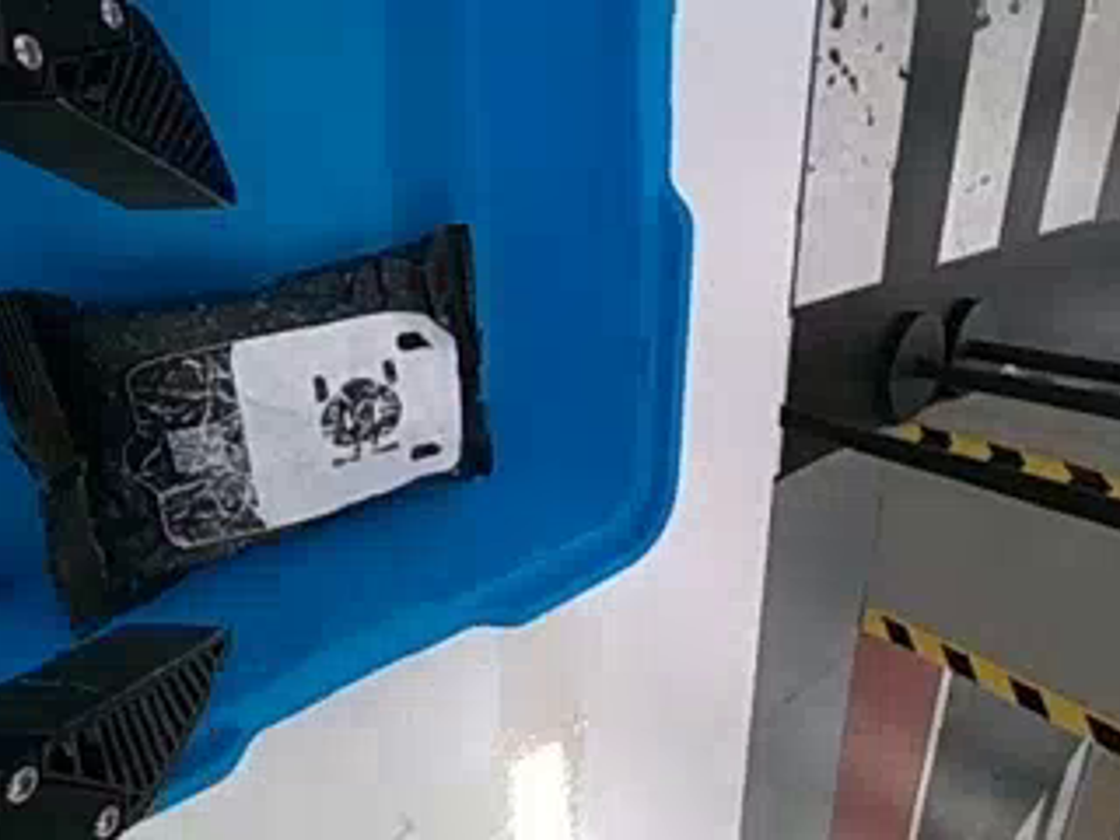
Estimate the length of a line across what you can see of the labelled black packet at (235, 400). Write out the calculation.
Actual size ≈ 13.0 cm
Edge pixels: (28, 465), (476, 326)
Apparent size = √((476 − 28)² + (465 − 326)²) = 469 px
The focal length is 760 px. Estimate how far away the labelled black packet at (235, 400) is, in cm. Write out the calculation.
Depth = focal length × actual size ÷ apparent size = 760 × 13.0 ÷ 469 = 21.1 cm
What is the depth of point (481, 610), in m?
0.229
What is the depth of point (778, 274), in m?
0.403
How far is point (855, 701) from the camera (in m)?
2.665
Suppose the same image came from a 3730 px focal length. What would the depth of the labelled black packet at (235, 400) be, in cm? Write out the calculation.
Depth = focal length × actual size ÷ apparent size = 3730 × 13.0 ÷ 469 = 103.4 cm
